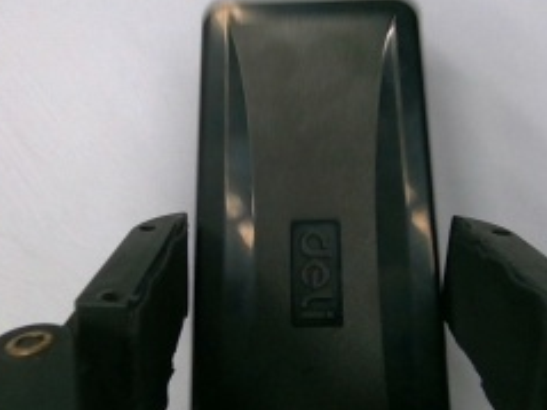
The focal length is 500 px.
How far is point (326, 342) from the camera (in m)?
0.08
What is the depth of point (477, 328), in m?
0.07
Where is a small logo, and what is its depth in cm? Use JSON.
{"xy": [316, 253], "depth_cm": 7.9}
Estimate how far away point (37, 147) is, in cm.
13.7
